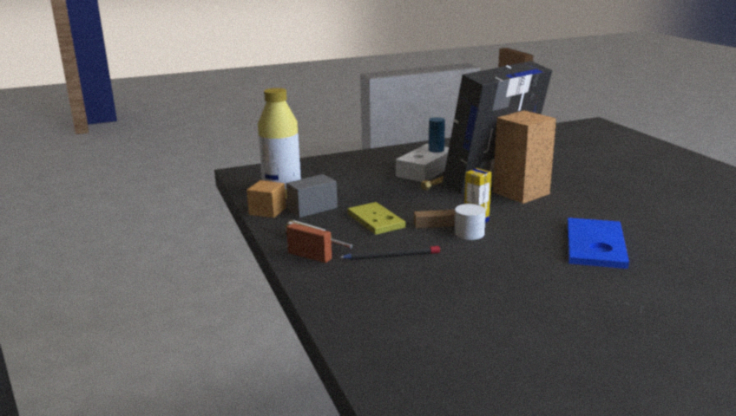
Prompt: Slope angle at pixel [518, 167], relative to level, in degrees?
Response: 90

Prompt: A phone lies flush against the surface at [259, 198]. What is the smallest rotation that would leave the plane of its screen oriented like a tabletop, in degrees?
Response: 90

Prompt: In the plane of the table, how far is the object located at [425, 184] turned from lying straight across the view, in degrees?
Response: 42

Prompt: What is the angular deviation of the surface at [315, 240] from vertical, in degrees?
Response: 0

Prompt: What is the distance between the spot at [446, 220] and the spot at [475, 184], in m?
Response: 0.06

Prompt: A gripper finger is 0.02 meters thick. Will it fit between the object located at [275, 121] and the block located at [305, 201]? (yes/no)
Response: yes

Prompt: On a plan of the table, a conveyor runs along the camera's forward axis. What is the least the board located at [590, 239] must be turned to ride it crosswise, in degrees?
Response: 76

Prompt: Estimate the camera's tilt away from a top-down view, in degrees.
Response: 67

